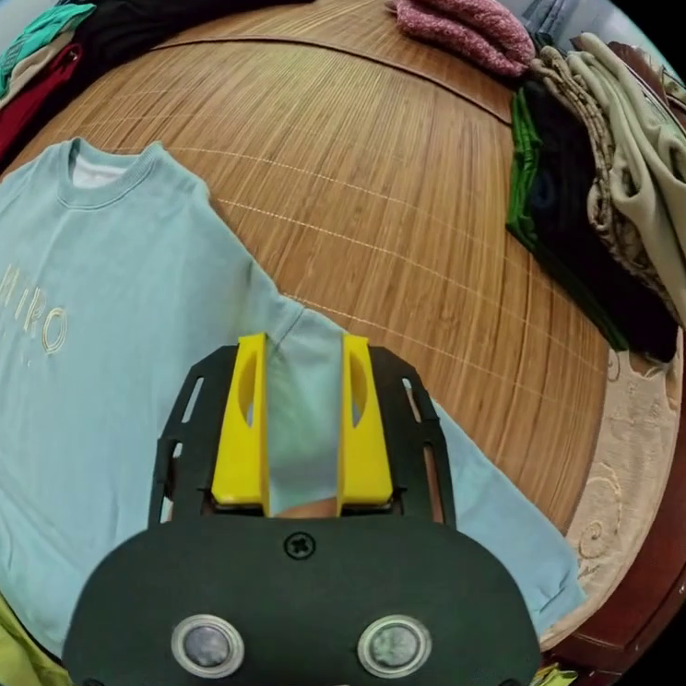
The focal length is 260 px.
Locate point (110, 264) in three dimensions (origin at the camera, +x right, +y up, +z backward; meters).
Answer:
(-0.235, 0.085, -0.187)

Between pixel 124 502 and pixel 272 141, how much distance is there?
1.377 feet

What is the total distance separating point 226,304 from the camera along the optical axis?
19.9 cm

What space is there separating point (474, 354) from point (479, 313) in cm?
4.4

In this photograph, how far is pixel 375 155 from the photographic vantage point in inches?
10.13

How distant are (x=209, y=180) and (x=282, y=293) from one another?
15.7 centimetres

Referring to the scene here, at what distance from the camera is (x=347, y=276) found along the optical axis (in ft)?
0.763

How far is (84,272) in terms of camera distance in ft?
0.592

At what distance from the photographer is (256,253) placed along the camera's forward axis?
0.220 metres

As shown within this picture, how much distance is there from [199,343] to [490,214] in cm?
35.5

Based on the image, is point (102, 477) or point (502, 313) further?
point (502, 313)

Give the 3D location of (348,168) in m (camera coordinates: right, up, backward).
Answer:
(0.011, 0.191, -0.248)

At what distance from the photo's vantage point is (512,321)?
26.2cm

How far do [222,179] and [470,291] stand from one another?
0.287 meters

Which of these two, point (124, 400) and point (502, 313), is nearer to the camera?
point (124, 400)

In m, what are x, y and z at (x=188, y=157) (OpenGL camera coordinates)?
(-0.171, 0.221, -0.219)

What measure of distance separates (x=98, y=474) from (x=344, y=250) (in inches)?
13.20

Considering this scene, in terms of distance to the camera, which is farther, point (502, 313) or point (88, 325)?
point (502, 313)

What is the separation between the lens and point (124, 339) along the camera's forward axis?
182 millimetres

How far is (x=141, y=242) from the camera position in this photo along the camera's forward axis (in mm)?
194

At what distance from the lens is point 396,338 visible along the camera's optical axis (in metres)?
0.233
